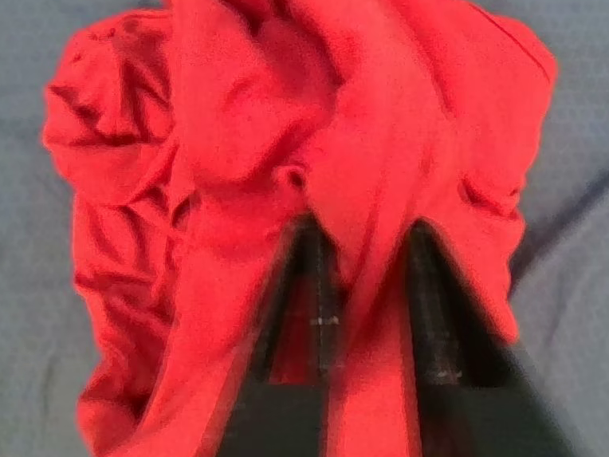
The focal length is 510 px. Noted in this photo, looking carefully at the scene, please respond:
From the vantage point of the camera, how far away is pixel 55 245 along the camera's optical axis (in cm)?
23.3

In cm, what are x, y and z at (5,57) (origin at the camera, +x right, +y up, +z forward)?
(-13.4, 7.7, 23.2)

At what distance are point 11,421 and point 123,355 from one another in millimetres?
101

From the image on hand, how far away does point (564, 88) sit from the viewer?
0.251 m

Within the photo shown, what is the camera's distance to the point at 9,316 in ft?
0.782

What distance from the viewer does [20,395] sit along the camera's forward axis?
24.6cm

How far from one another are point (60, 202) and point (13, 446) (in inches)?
4.95

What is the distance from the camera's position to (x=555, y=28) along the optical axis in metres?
0.249

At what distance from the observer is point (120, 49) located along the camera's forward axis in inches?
7.78

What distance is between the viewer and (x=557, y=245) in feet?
0.829

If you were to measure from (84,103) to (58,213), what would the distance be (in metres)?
0.056

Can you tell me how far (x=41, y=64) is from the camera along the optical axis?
233mm

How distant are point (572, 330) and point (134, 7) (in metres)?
0.266

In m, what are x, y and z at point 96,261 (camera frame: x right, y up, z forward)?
(-0.080, -0.013, 0.201)

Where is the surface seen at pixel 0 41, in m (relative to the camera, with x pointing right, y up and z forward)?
(-0.136, 0.084, 0.232)

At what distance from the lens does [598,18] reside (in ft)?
0.821

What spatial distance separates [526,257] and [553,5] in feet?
0.410

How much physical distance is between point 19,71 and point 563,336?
289mm
